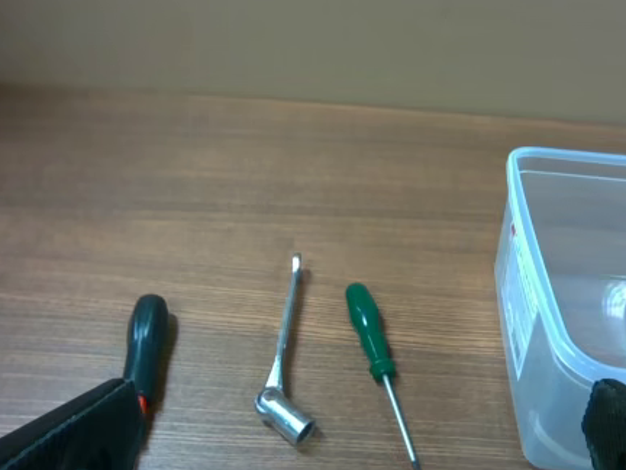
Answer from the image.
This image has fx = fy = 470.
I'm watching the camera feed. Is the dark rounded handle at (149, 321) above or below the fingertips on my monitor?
above
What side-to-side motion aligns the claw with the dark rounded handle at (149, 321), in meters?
left: 0.130
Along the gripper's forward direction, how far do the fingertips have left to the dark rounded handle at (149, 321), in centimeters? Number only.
15.9
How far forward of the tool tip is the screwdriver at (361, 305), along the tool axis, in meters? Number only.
0.188
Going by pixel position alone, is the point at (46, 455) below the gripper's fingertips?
yes
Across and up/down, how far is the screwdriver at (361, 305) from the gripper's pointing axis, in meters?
left: 0.004; down: 0.107
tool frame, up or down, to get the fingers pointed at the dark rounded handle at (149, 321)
down
